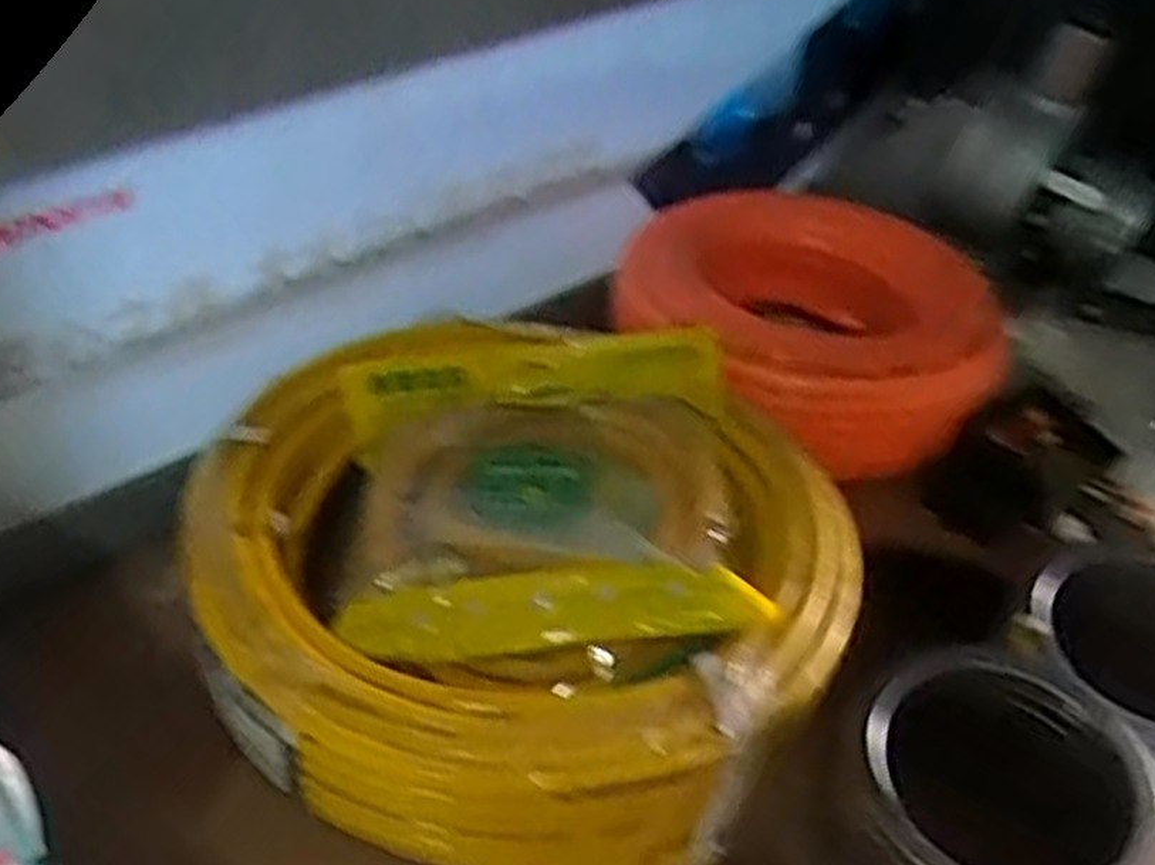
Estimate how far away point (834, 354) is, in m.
0.834
